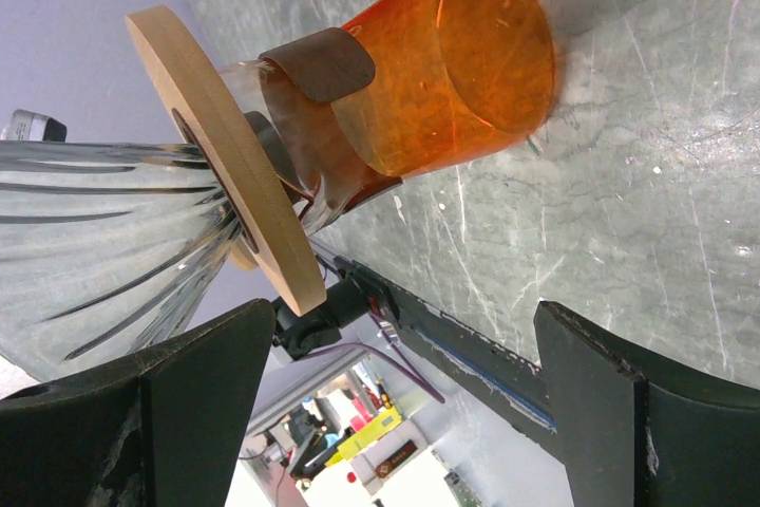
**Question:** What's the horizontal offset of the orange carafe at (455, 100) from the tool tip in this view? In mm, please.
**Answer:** right 18 mm

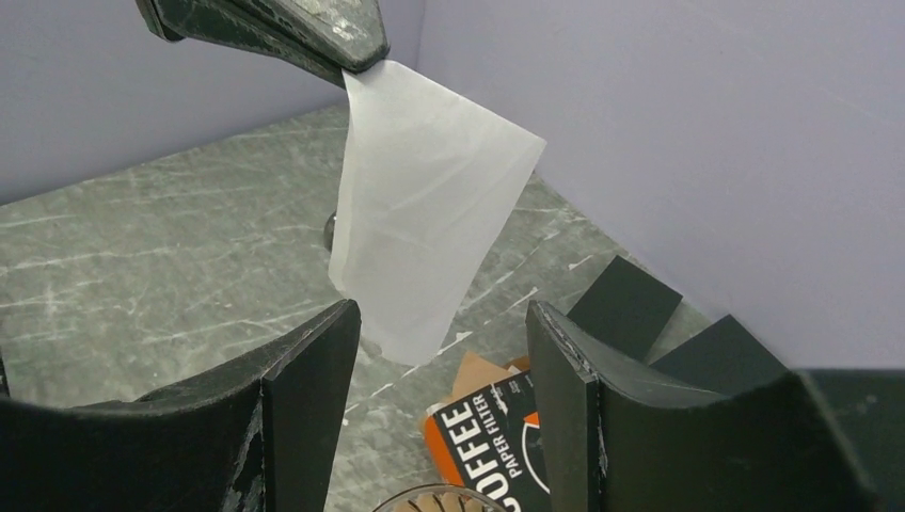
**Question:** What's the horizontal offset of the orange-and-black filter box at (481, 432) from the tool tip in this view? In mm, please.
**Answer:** right 25 mm

